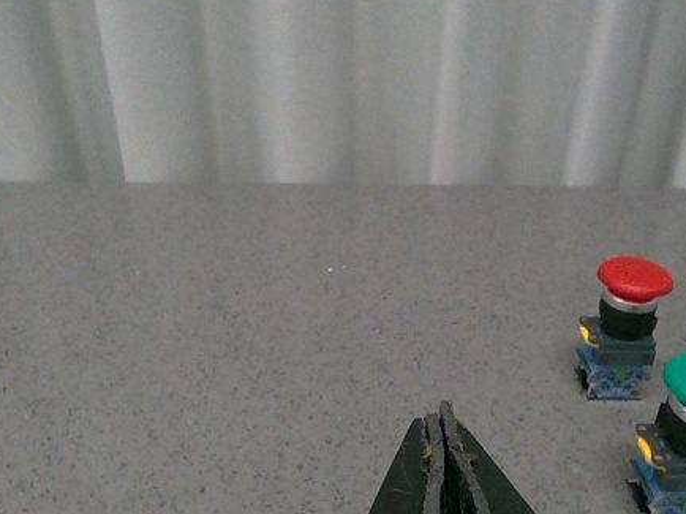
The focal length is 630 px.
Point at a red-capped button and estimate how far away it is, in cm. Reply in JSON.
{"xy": [633, 279], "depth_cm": 32.8}
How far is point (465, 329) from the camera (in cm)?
42.5
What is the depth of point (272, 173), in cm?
66.5
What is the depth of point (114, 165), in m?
0.673
